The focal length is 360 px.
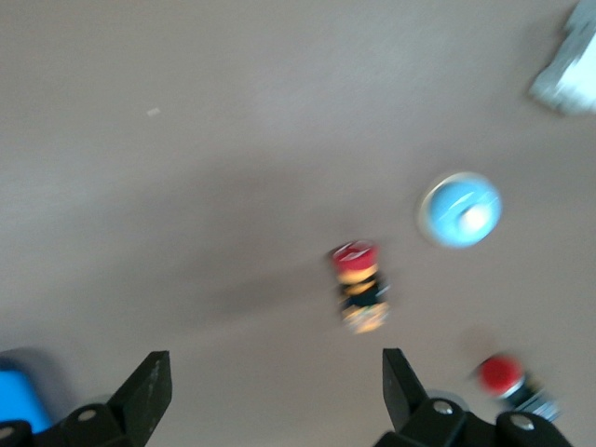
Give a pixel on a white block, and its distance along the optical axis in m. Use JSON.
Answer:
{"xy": [565, 78], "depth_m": 0.271}

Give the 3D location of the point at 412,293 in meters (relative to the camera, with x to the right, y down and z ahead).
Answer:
(0.109, 0.067, 0.352)

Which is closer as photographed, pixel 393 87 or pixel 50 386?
pixel 393 87

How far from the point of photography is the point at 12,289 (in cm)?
34.9

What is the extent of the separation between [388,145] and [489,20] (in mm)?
126

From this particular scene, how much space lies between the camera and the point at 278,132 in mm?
314

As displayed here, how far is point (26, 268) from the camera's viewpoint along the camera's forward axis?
344 mm

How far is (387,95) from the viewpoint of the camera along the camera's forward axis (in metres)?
0.31

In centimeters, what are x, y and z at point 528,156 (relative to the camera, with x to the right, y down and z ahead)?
(20.4, -6.1, 31.9)

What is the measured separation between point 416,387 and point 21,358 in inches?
16.57

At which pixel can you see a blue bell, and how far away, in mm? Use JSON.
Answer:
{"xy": [459, 210], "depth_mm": 297}

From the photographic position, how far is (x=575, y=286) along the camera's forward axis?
1.148 feet

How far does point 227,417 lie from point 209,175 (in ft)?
0.86

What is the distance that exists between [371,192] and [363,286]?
85 mm

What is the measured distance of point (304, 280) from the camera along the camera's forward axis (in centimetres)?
34.8

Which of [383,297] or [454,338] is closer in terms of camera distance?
[383,297]

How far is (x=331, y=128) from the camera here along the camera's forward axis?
12.36 inches

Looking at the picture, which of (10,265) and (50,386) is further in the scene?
(50,386)

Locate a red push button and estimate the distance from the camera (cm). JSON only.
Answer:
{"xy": [507, 377], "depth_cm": 34.4}

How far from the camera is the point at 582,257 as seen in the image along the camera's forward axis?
1.124 ft
